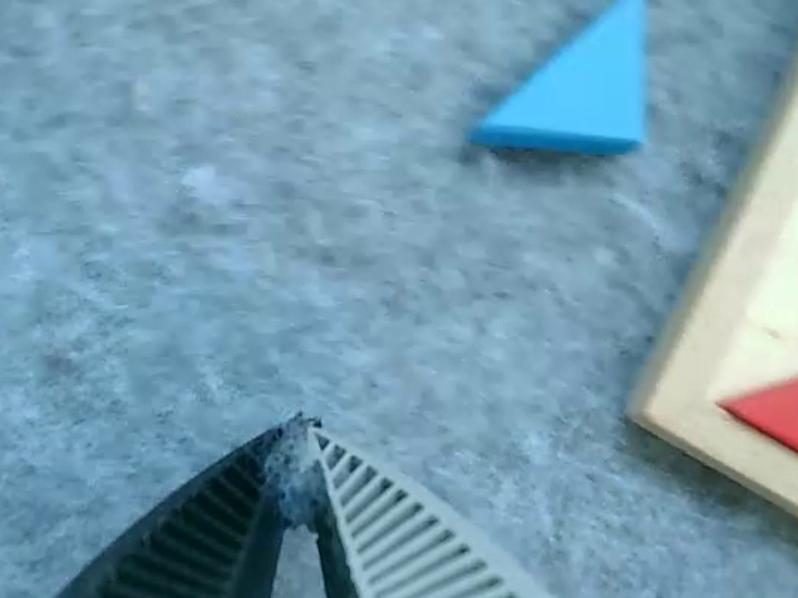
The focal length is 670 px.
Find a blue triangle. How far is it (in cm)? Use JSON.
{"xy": [581, 88], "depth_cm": 13.1}
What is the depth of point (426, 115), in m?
0.14
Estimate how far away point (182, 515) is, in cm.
9.9
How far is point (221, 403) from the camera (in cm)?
13.0
